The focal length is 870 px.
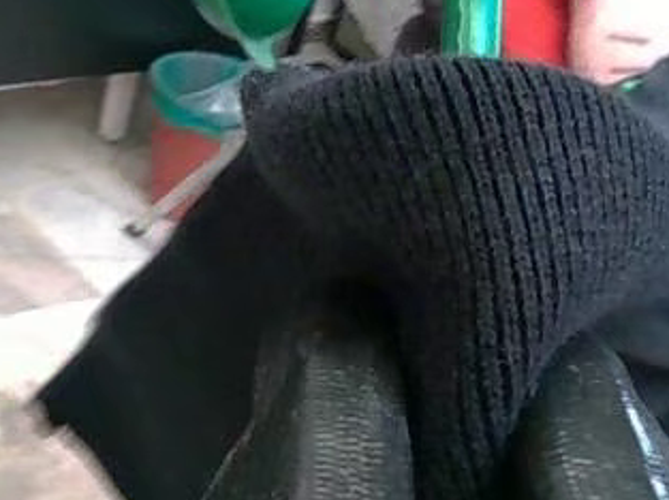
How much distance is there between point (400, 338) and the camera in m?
0.071

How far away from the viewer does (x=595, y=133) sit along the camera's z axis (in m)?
0.069

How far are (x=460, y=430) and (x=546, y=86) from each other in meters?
0.028

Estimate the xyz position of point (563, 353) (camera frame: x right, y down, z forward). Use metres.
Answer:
(0.019, 0.009, 0.071)

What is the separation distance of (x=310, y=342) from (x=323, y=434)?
0.46 inches

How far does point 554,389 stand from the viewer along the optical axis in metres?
0.067

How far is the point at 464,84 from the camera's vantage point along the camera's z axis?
0.067m

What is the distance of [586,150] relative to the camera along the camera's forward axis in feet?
0.224

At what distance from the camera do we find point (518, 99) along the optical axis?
67mm

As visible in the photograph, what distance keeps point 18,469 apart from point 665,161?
3.635 feet

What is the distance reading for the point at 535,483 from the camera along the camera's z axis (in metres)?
0.060

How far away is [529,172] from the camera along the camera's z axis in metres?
0.066

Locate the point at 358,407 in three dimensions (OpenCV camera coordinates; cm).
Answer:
(0.2, 1.2, 6.4)

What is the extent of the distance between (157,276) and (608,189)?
0.275 ft

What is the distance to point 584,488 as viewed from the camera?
0.058m

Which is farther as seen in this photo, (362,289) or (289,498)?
(362,289)

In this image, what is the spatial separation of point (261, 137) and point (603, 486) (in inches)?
1.71

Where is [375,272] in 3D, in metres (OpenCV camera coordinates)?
(0.004, 0.002, 0.074)

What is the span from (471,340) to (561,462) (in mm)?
11
